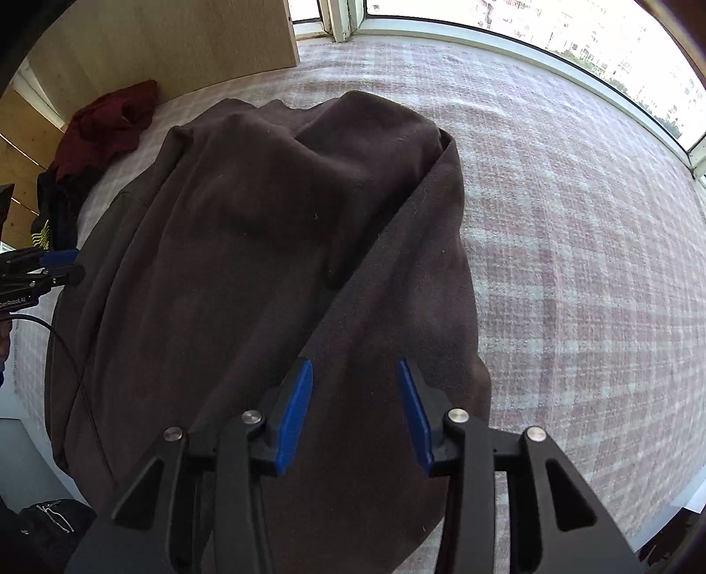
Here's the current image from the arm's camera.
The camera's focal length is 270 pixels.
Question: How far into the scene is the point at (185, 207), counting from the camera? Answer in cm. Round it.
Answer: I'd say 18 centimeters.

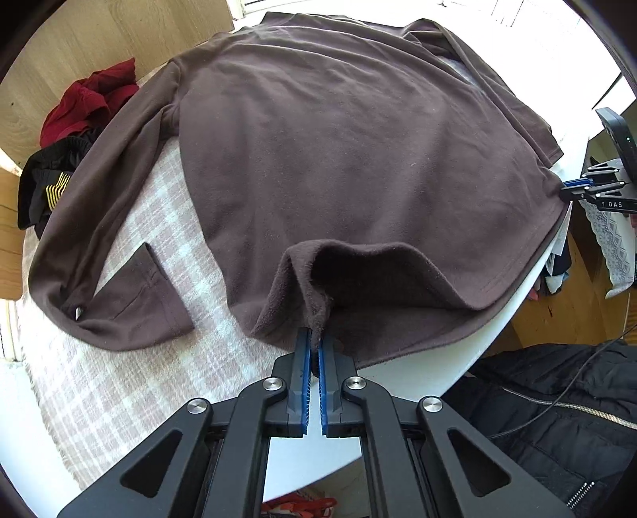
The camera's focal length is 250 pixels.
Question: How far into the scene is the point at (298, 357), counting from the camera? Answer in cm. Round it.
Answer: I'd say 10 centimeters.

